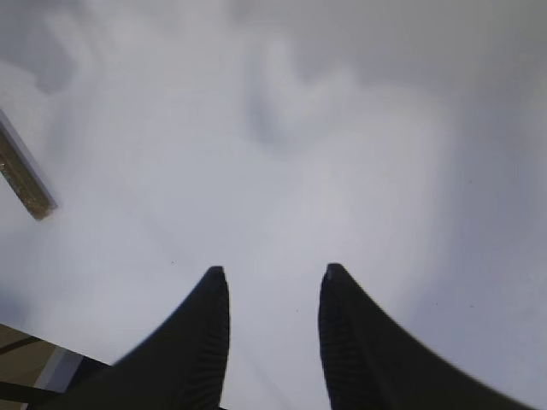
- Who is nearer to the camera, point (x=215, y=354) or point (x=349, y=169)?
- point (x=215, y=354)
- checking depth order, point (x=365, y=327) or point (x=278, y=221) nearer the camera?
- point (x=365, y=327)
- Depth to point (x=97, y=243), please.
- 30.7 cm
